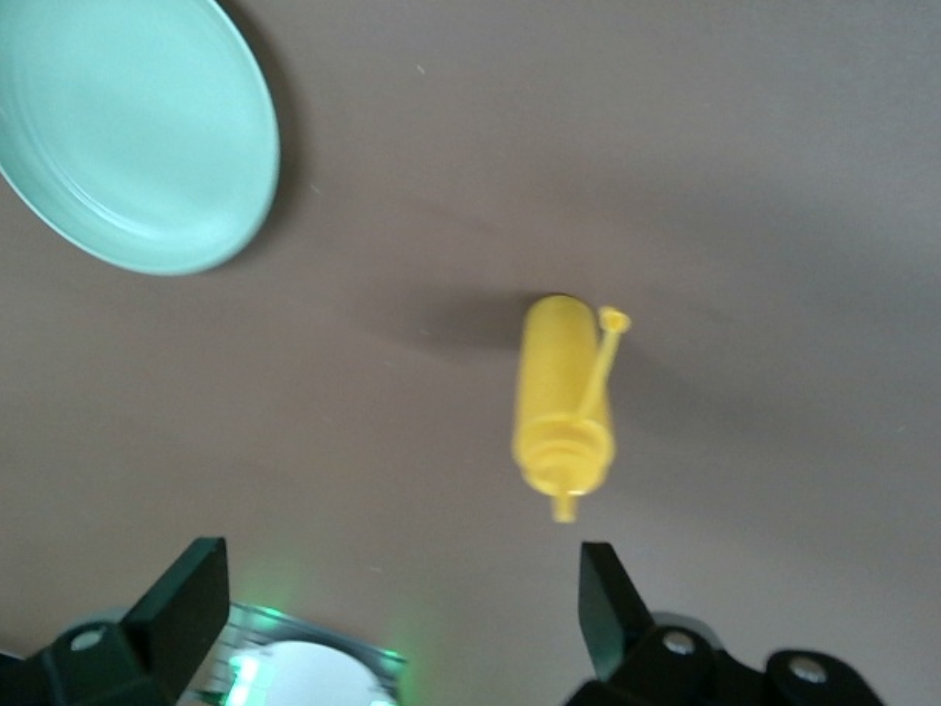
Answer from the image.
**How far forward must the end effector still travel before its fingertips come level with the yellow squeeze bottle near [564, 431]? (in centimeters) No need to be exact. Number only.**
12

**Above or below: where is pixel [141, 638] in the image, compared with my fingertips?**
below

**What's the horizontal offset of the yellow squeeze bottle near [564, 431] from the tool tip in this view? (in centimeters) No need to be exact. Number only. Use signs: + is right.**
+7

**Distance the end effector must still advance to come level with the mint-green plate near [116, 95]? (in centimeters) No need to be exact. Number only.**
24

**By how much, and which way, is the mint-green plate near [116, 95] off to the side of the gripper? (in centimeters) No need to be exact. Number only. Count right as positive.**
-20

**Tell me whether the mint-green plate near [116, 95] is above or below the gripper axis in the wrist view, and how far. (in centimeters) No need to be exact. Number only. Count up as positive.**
+19

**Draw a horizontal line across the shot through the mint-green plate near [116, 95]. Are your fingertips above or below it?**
below

